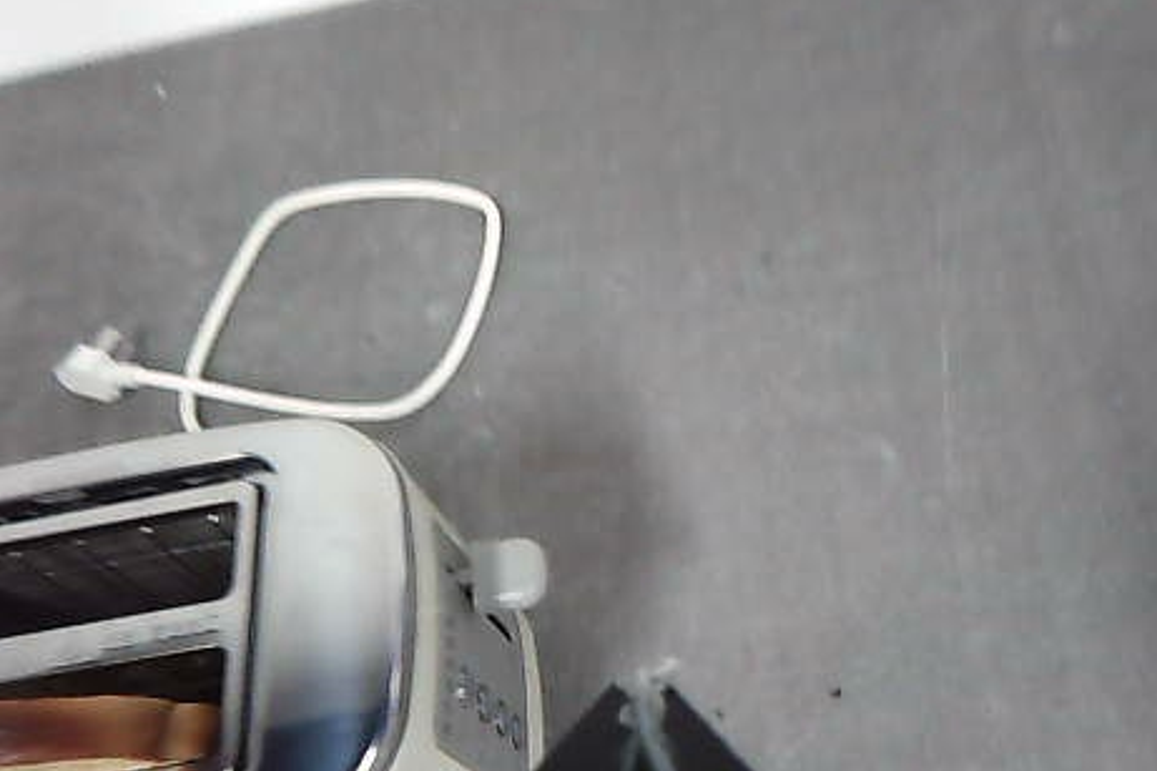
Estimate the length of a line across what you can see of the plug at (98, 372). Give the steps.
Real size ≈ 3.5 cm
Opposite edges: (82, 344), (115, 400)
Size in the image = √((115 − 82)² + (400 − 344)²) = 65 px
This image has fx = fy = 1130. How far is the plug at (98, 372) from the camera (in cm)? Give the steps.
Distance = focal length × real size / size in the image = 1130 × 3.5 / 65 = 60.8 cm
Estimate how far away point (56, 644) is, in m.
0.368
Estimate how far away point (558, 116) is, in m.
0.681
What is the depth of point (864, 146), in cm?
62.9
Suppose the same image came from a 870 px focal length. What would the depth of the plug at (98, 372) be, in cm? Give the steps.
Distance = focal length × real size / size in the image = 870 × 3.5 / 65 = 46.8 cm
